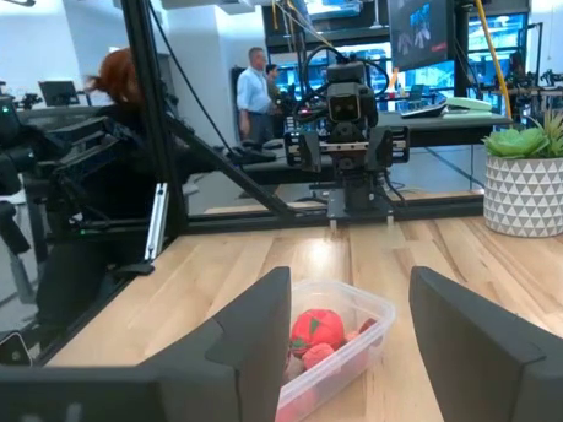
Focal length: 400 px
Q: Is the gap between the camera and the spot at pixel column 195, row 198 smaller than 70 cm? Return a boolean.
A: False
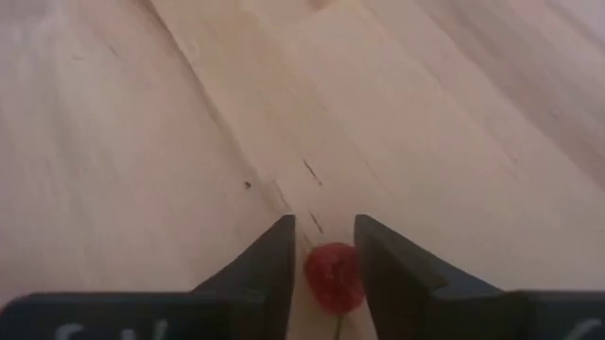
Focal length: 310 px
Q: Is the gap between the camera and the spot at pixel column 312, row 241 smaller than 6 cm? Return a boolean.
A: False
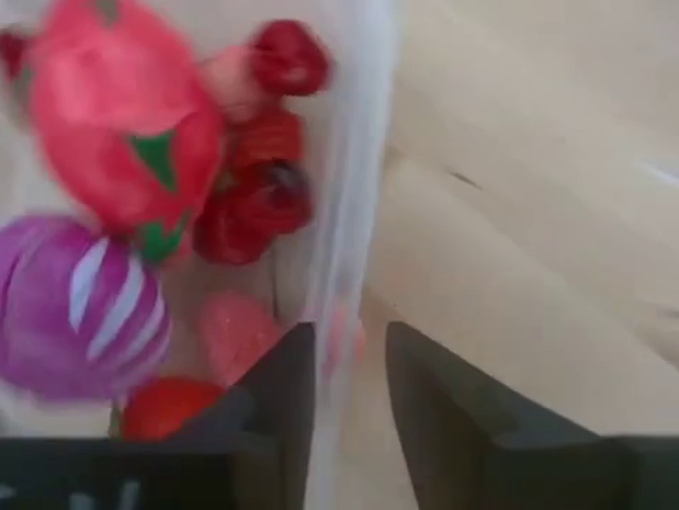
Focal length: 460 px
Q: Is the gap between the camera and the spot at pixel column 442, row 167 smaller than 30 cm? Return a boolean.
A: True
